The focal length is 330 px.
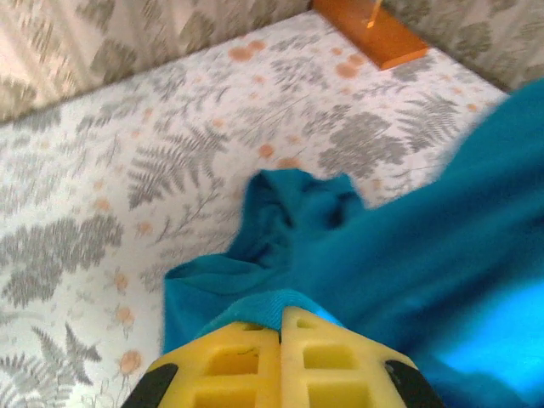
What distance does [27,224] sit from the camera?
349 millimetres

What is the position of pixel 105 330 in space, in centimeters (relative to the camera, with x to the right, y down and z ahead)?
(-15.8, 11.7, 30.6)

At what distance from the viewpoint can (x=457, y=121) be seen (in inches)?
20.85

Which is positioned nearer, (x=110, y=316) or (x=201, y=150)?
(x=110, y=316)

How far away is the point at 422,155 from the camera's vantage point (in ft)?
1.570

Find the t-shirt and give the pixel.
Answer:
[408, 222]

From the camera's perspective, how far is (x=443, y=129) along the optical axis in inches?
20.28

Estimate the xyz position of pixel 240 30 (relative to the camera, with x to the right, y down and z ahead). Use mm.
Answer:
(-61, -307, 580)

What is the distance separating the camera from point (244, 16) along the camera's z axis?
56.5 centimetres

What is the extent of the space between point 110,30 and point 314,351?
0.498 meters

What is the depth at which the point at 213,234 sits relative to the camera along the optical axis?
1.218 ft

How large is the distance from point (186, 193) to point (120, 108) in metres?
0.170

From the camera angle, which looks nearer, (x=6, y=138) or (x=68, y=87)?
(x=6, y=138)

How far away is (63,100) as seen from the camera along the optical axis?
1.463 ft

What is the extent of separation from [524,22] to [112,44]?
0.663 meters

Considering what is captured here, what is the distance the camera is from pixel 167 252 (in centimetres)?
35.3

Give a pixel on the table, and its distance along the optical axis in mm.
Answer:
(127, 169), 401 mm

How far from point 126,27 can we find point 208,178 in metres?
0.242

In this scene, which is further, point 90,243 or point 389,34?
point 389,34
